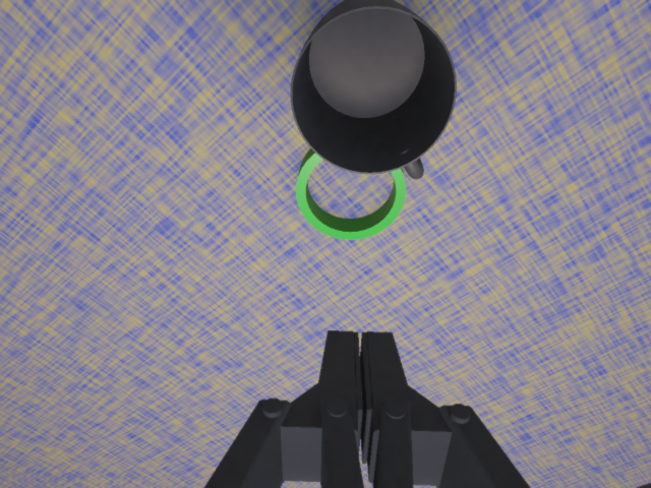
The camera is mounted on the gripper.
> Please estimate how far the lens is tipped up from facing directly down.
33°
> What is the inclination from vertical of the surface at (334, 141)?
1°
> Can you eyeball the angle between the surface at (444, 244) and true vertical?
90°
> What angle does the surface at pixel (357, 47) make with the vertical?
90°
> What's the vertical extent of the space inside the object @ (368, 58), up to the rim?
9.9 cm
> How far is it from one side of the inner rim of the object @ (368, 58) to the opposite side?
9.2 cm
